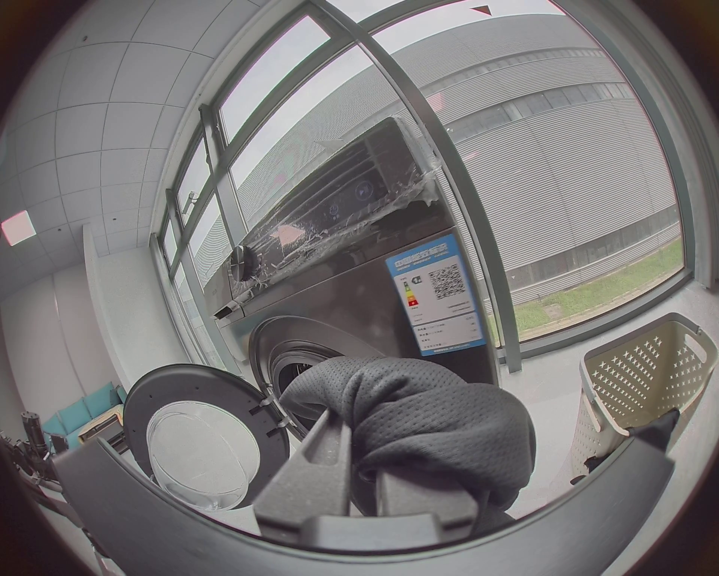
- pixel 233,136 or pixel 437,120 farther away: Pixel 233,136
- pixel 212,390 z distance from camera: 34.5 cm
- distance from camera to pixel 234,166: 132.3 cm
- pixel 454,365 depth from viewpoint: 18.2 cm
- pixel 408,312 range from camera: 18.9 cm
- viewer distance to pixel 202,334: 246.9 cm
